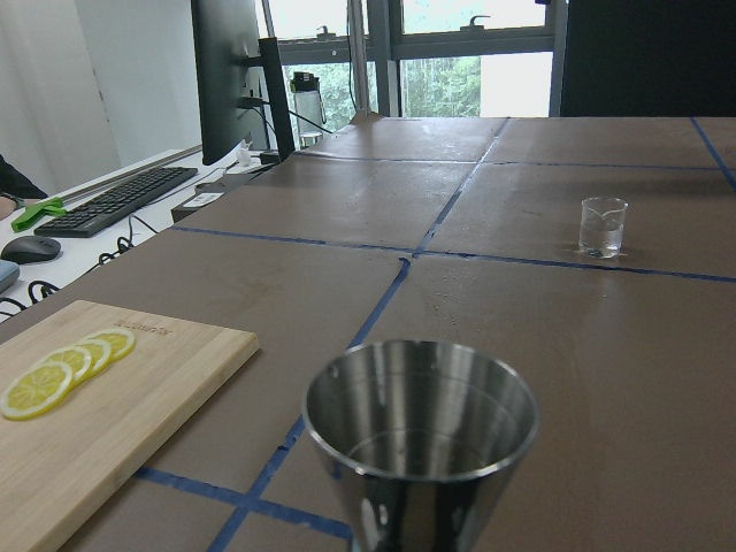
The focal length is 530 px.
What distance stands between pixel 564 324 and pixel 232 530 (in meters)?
0.342

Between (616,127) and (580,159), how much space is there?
0.264 metres

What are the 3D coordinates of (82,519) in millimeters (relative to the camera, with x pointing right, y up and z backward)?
(-185, -155, -344)

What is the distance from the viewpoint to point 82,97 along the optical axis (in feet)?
7.144

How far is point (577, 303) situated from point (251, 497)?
364 mm

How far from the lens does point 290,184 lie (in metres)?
0.970

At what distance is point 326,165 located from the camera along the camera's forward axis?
1068 millimetres

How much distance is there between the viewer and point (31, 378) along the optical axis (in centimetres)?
44.9

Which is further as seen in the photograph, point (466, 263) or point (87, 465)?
point (466, 263)

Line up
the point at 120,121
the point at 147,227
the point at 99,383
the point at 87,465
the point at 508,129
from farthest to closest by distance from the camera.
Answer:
1. the point at 120,121
2. the point at 508,129
3. the point at 147,227
4. the point at 99,383
5. the point at 87,465

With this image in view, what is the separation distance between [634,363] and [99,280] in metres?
0.613

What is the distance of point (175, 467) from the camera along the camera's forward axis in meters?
0.385

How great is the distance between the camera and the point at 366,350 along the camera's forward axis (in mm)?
252

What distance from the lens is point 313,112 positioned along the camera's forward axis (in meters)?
1.414

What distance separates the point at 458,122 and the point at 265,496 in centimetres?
112.6

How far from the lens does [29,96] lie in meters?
2.234

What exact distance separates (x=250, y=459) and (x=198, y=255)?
0.396m

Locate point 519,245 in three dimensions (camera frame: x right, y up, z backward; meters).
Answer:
(0.189, 0.042, -0.671)

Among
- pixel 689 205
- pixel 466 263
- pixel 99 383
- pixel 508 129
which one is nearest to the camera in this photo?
pixel 99 383

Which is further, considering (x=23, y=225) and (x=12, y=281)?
(x=23, y=225)

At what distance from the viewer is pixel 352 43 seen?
1.368 metres

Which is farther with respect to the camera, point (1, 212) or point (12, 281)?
point (1, 212)

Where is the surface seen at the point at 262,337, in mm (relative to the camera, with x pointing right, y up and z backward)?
(-105, -58, -531)
